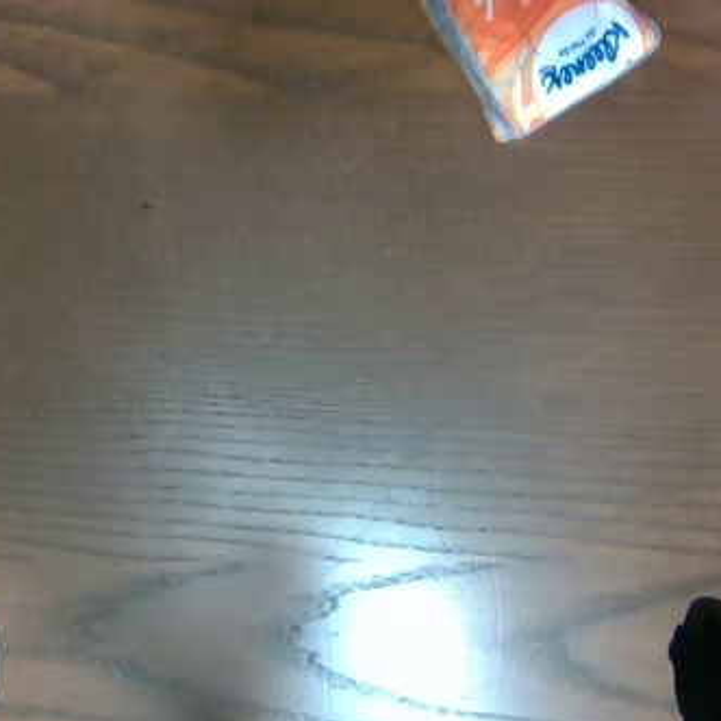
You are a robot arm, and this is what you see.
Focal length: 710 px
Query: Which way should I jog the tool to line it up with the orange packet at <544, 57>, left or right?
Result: Right
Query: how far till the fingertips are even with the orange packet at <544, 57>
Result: 16.0 centimeters
